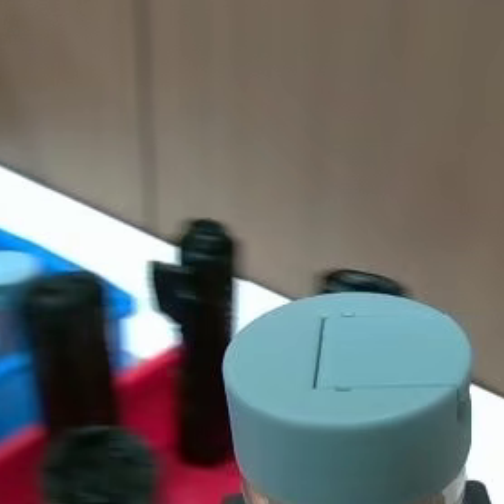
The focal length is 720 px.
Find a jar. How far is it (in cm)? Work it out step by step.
Pixel: (347, 385)
Opposite edges: (245, 486), (462, 470)
Apparent span = sqrt((462 - 245)**2 + (486 - 470)**2) = 218 px
Physical span ~ 3.9 cm
Distance = focal length * physical span / apparent span = 720 * 3.9 / 218 = 12.9 cm
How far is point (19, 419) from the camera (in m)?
0.449
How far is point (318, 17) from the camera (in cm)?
52.7
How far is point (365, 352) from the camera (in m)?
0.128
